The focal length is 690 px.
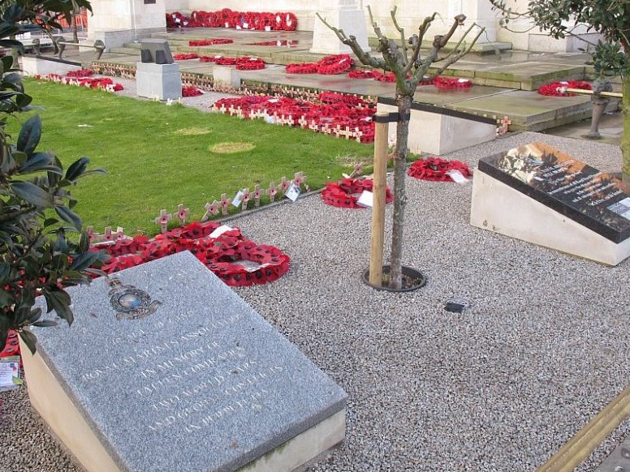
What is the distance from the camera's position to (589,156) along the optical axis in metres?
9.51

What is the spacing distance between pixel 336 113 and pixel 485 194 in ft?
17.3

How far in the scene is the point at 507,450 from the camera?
3.69m

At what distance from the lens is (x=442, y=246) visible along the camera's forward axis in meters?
6.44

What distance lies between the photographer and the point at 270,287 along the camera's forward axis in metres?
5.59

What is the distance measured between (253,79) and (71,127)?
4.67 m

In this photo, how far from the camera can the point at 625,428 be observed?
385 cm

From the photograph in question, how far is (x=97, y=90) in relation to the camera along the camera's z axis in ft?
52.7

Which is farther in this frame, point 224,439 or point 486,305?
point 486,305

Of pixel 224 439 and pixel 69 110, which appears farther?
pixel 69 110

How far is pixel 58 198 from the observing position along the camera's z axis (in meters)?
2.01

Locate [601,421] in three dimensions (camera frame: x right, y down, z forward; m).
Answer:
(1.57, 1.02, 3.90)

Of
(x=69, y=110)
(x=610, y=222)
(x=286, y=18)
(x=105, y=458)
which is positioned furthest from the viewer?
(x=286, y=18)

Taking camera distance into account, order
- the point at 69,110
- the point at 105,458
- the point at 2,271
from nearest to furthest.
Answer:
the point at 2,271 → the point at 105,458 → the point at 69,110

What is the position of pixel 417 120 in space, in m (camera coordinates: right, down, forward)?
(1.43, -1.62, 9.65)

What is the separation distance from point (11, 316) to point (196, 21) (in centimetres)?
2998

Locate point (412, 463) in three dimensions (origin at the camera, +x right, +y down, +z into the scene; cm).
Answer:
(50, 116, 358)

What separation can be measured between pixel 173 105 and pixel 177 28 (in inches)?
676

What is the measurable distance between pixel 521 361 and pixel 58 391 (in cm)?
286

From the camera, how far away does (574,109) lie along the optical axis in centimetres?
1198

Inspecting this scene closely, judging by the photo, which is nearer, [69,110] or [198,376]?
[198,376]

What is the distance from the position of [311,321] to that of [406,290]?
0.90 m

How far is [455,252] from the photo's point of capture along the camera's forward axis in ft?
20.6
